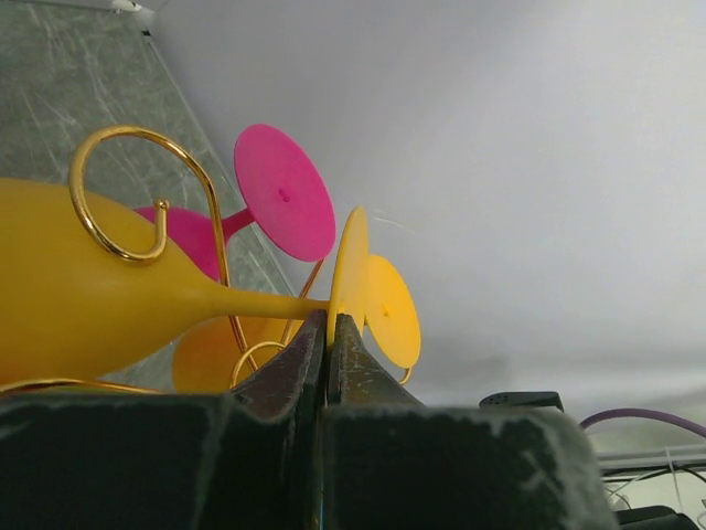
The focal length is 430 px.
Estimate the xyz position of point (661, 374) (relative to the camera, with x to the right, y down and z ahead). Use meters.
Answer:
(0.532, 0.184, 0.734)

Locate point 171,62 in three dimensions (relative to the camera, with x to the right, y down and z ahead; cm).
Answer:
(-30.3, -34.5, 71.8)

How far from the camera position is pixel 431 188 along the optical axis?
0.68 m

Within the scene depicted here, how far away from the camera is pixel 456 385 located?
84.1 cm

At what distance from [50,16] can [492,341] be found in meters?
0.81

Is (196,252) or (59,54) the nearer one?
(196,252)

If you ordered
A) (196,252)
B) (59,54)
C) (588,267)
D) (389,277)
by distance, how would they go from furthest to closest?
1. (588,267)
2. (59,54)
3. (389,277)
4. (196,252)

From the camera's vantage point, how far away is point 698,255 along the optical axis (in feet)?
2.08

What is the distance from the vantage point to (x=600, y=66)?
0.56m

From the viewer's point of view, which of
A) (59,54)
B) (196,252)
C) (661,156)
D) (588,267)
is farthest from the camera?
(588,267)

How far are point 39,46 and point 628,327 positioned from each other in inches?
36.26

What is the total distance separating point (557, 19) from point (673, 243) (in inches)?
14.32

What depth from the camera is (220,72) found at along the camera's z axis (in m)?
0.70

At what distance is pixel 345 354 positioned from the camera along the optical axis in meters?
0.11

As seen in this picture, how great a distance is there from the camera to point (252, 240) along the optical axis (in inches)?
28.75

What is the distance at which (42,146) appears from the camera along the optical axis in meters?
0.47

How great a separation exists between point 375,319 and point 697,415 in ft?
2.65

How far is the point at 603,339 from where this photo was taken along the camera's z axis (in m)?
0.73

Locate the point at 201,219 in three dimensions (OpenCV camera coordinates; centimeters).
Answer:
(-9.0, -2.9, 25.8)

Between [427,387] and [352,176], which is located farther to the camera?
[427,387]

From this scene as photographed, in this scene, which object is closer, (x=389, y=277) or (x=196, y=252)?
(x=196, y=252)

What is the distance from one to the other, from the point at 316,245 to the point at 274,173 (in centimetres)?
4.2

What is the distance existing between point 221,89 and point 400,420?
77.8cm
